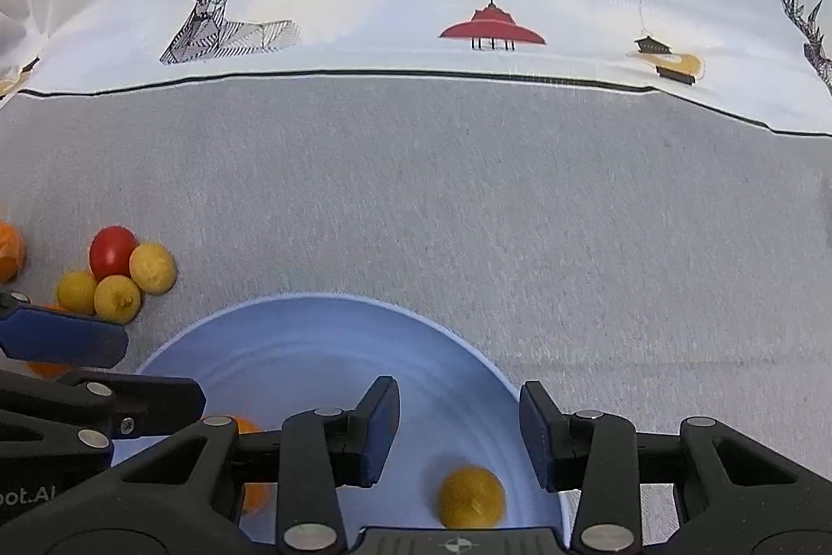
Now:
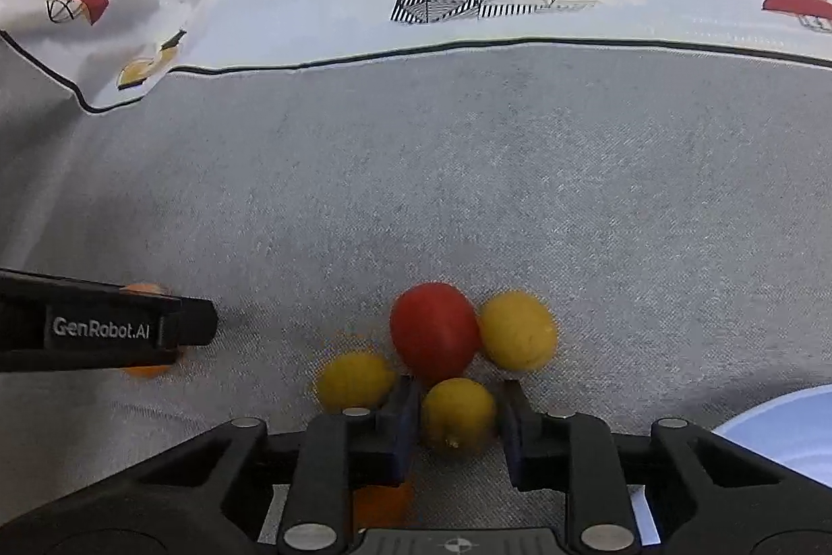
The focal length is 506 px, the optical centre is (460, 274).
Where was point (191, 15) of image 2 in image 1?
[46, 44]
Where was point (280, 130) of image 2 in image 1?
[70, 139]
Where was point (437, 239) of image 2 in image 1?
[131, 209]
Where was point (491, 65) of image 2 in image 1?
[202, 94]
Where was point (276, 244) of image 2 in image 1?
[50, 212]
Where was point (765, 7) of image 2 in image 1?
[444, 34]
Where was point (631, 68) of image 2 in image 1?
[293, 92]
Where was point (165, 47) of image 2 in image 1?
[24, 70]
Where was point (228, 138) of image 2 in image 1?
[41, 143]
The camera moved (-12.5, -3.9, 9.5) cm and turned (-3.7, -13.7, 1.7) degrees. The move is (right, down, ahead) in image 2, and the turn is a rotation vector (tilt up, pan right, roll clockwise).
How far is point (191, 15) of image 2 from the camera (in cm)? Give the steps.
Same point in image 1: (46, 44)
Lens distortion: too large to triangulate
Estimated depth ≈ 34.6 cm
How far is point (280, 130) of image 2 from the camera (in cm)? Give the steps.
Same point in image 1: (70, 139)
Lens distortion: too large to triangulate
Estimated depth ≈ 24.2 cm
